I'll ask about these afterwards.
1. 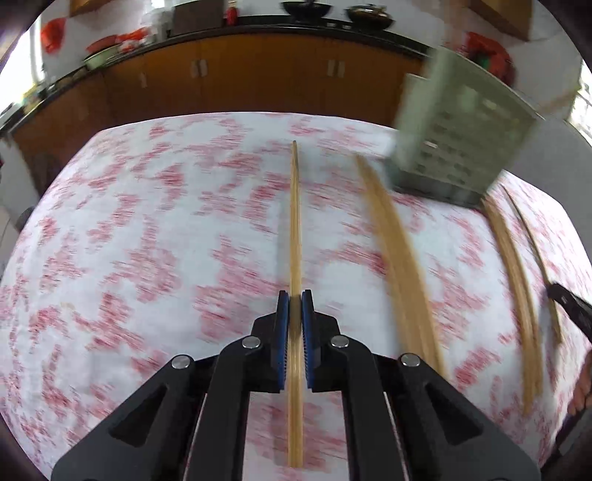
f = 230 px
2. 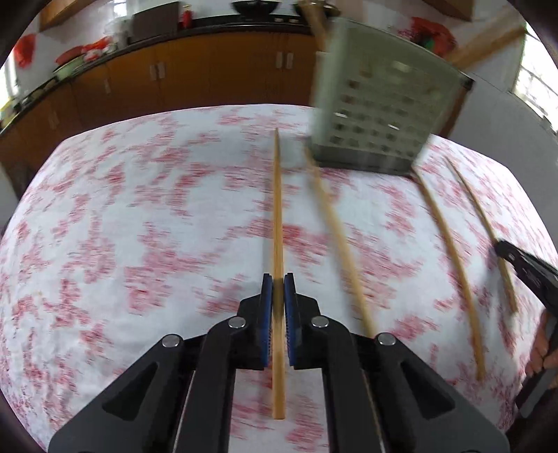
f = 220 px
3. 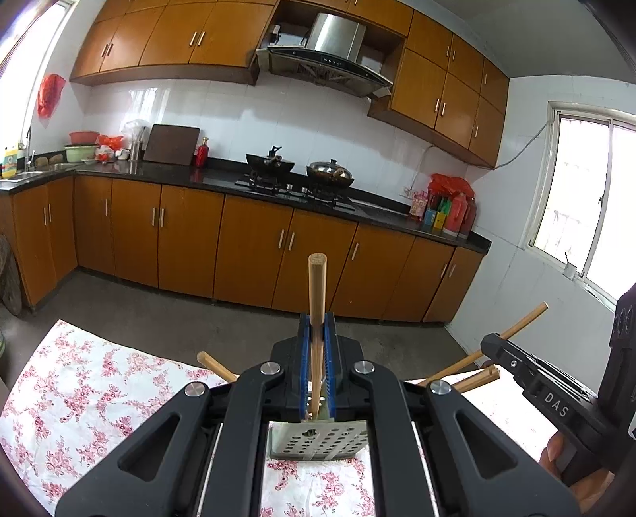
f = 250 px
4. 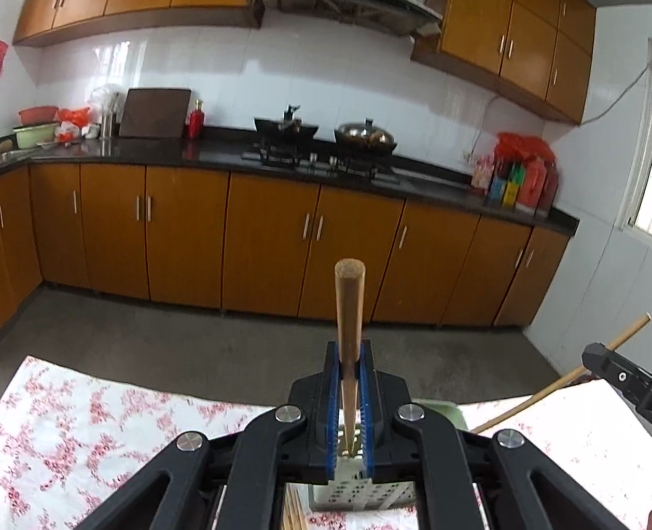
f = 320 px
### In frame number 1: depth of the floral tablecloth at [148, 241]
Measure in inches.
Somewhere near 5.6 inches.

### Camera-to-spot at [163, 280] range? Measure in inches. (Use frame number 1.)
5.0 inches from the camera.

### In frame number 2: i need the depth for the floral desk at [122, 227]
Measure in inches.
Somewhere near 5.6 inches.

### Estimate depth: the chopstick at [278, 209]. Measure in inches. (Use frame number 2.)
Roughly 6.3 inches.

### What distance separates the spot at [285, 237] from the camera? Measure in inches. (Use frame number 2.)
Around 5.9 inches.

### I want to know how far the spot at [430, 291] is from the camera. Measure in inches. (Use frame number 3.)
66.1 inches.

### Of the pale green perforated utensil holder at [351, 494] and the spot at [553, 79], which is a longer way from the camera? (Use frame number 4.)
The spot at [553, 79] lies farther out.

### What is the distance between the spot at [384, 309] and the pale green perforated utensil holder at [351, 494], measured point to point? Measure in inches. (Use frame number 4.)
Estimated: 54.1 inches.

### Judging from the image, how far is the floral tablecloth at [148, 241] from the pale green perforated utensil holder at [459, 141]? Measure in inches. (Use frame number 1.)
Close to 10.2 inches.

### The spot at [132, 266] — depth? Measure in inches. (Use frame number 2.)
The camera is 4.9 inches from the spot at [132, 266].

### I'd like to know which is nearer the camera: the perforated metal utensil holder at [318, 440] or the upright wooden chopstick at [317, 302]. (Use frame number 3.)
The upright wooden chopstick, I think.

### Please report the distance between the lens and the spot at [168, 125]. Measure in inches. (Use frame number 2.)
9.0 inches, roughly.

